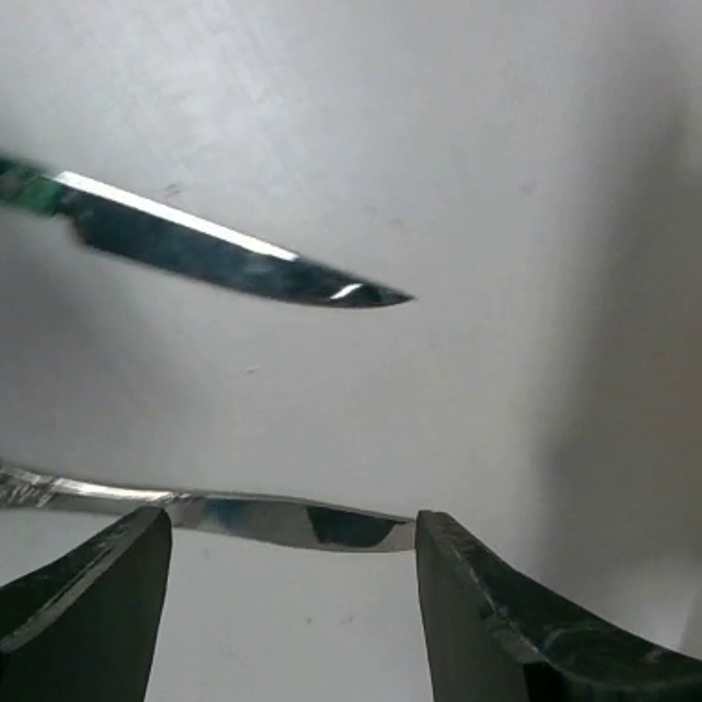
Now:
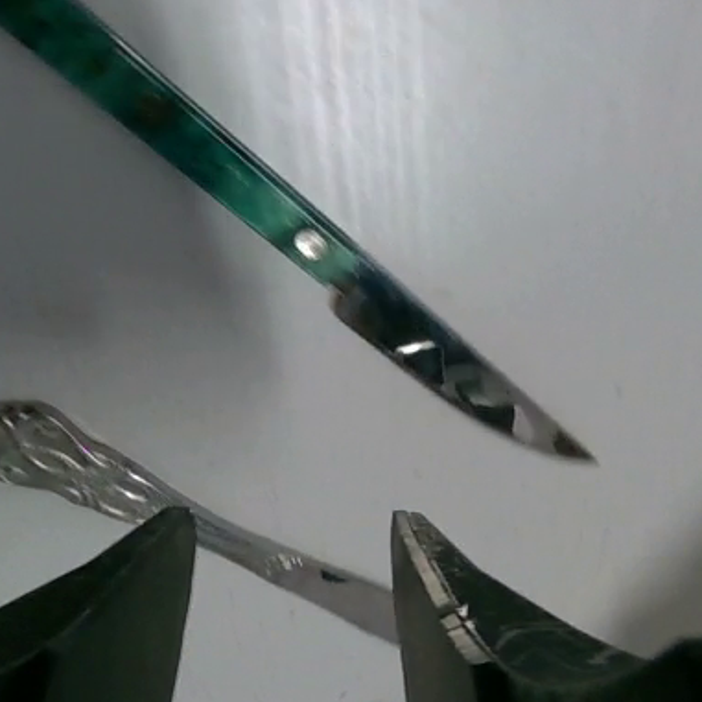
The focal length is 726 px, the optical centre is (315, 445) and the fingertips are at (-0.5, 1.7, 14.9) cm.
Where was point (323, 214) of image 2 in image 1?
[13, 154]
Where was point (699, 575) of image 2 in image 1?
[593, 386]
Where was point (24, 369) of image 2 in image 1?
out of view
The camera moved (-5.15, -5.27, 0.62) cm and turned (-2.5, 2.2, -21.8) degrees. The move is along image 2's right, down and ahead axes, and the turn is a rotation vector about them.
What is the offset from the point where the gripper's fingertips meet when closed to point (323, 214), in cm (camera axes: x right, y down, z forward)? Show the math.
Match in image 1: (13, 154)
Lens distortion: small
With the camera's turn undone = (13, 154) rotated by (2.5, -2.2, 21.8) degrees = (115, 12)
Parallax in x = 115 - 323 = -208 px
Pixels from centre = 115 - 315 = -200 px
Depth = (focal length * move right - pixels from centre * move ahead) / parallax = (726 * (-5.15) - (-200) * 0.62) / (-208) = (-3738.9 - (-124)) / (-208) = -3614.9 / (-208) = 17.4 cm
Right of the camera = (x - centre x) * depth / focal length = (323 - 315) * 17.4 / 726 = 0.2 cm
Down from the camera = (y - centre y) * depth / focal length = (214 - 445) * 17.4 / 726 = -5.5 cm
Offset = (right, down, depth) - fingertips = (0.2, -5.5, 17.4) - (-0.5, 1.7, 14.9) = (0.7, -7.2, 2.5) cm
Would closing now pinch that exact spot? no
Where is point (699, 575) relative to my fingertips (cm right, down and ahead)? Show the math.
Match in image 1: (593, 386)
Lens distortion: small
With the camera's turn undone = (593, 386) rotated by (2.5, -2.2, 21.8) degrees = (570, 457)
Parallax in x = 570 - 699 = -129 px
Pixels from centre = 570 - 315 = 255 px
Depth = (focal length * move right - pixels from centre * move ahead) / parallax = (726 * (-5.15) - 255 * 0.62) / (-129) = (-3738.9 - 158.1) / (-129) = -3897 / (-129) = 30.2 cm
Right of the camera ~ 16.1 cm
Down from the camera ~ 5.5 cm
Offset = (right, down, depth) - fingertips = (16.1, 5.5, 30.2) - (-0.5, 1.7, 14.9) = (16.6, 3.8, 15.3) cm
Would closing now pinch that exact spot? no
